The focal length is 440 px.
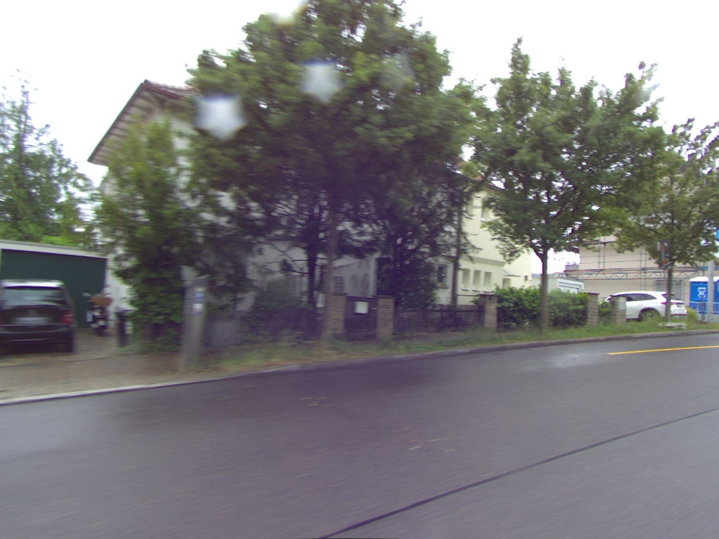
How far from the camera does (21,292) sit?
365 inches

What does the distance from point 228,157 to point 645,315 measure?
51.0 ft

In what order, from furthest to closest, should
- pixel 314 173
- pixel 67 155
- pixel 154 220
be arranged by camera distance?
pixel 67 155 → pixel 154 220 → pixel 314 173

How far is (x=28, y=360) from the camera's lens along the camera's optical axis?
880cm

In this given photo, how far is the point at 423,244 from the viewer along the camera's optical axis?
13.5 meters

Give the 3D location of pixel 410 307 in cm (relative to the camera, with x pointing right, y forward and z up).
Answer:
(163, 1433, -120)

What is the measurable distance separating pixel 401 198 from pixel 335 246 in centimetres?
218

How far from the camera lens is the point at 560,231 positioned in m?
11.4

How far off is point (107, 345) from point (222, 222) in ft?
13.2

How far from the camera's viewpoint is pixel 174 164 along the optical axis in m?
10.8

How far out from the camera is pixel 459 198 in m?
11.6

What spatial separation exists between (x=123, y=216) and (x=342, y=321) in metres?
6.46

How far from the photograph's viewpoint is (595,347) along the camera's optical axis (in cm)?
998

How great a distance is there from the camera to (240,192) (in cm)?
973

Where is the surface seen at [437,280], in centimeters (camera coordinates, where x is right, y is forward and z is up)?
(291, 1668, -42)

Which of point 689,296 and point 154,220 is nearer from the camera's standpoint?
point 154,220

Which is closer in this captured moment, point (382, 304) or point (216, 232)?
point (216, 232)

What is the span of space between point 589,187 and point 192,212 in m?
9.54

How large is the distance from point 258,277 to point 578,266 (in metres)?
26.6

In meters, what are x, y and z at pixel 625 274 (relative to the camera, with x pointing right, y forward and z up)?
(17.50, 29.51, -0.30)

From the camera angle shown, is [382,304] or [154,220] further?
[382,304]

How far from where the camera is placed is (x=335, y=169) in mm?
8014

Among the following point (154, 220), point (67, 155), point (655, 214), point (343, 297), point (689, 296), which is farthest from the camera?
point (67, 155)
